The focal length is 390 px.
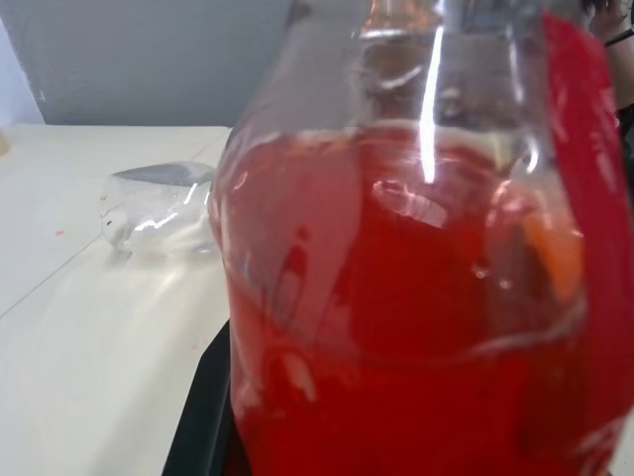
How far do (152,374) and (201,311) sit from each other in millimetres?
50

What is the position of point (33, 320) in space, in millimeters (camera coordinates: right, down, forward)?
(-184, 52, 249)

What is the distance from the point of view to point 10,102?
2.207 ft

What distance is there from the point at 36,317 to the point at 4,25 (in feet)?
2.139

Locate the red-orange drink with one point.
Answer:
[397, 328]

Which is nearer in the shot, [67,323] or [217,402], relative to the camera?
[217,402]

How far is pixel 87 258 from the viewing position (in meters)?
0.302

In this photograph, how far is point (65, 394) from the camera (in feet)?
0.654

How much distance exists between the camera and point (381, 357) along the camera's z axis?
6.1 centimetres

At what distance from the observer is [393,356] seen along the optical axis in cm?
6.2

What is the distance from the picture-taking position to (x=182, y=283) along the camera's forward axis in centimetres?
27.2

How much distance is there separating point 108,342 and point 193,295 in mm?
57

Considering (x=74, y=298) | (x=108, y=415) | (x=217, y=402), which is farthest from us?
(x=74, y=298)

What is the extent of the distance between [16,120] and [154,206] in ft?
2.002

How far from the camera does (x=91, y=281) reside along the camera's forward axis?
0.916 ft

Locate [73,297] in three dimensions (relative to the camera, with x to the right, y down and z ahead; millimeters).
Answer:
(-168, 39, 266)

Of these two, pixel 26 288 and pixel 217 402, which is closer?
pixel 217 402

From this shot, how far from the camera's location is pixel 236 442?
69 mm
